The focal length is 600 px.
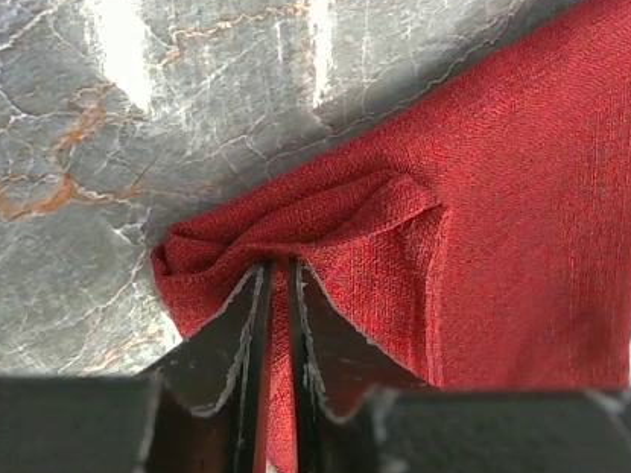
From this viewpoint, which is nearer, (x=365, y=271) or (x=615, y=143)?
(x=365, y=271)

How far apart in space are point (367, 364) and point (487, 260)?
149mm

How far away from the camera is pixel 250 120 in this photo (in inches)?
5.60

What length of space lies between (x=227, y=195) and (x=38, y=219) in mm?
45

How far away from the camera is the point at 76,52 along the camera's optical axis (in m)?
0.112

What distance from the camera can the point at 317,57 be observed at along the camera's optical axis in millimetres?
143

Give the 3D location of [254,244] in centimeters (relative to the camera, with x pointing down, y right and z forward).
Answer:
(0.2, -1.5, 14.7)

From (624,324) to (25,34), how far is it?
291mm

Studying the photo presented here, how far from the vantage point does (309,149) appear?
0.157 m

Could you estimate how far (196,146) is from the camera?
138 mm

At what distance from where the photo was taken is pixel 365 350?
9.4 centimetres

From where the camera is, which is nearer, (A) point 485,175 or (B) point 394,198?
(B) point 394,198

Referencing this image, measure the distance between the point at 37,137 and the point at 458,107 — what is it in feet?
0.367

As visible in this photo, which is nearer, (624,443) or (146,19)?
(624,443)

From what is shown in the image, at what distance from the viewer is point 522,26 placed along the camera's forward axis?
0.179 metres

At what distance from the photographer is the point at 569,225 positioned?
24.3 centimetres

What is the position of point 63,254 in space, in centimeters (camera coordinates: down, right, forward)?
(0.4, -5.7, 13.3)
